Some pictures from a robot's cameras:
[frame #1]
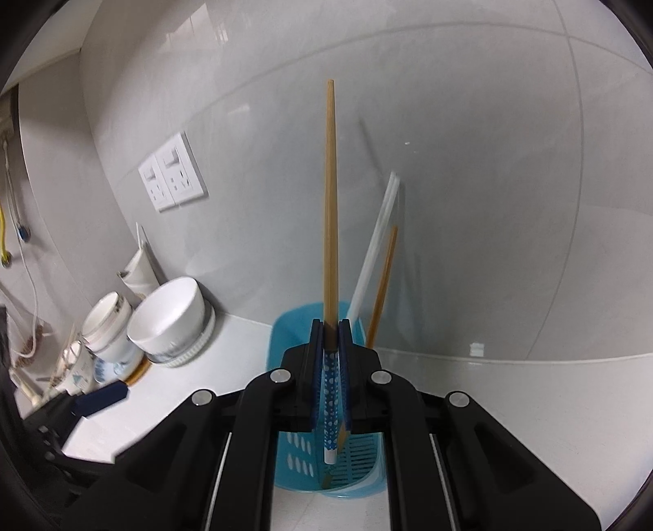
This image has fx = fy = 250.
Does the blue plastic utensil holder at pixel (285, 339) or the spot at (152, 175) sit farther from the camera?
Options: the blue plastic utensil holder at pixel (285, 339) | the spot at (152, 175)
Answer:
the spot at (152, 175)
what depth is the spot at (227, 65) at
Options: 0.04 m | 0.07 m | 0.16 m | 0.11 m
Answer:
0.16 m
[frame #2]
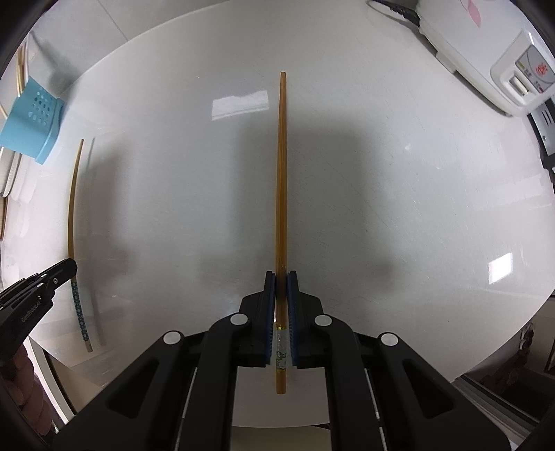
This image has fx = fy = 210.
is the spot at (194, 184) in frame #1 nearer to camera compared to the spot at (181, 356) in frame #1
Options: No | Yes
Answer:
Yes
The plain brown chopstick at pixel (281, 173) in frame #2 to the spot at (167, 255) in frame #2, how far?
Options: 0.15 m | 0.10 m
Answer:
0.10 m
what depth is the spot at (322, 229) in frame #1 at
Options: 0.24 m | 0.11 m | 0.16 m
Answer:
0.24 m
